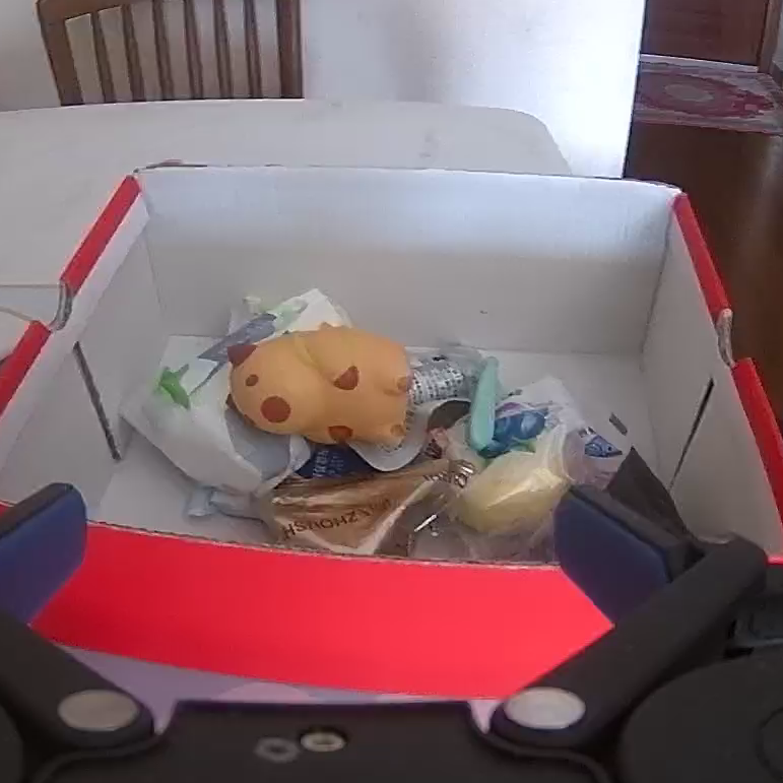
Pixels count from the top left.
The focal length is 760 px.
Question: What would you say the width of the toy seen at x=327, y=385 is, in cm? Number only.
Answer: 4.7

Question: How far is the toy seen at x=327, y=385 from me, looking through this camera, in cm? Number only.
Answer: 29.8

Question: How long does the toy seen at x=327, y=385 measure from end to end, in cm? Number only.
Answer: 7.1

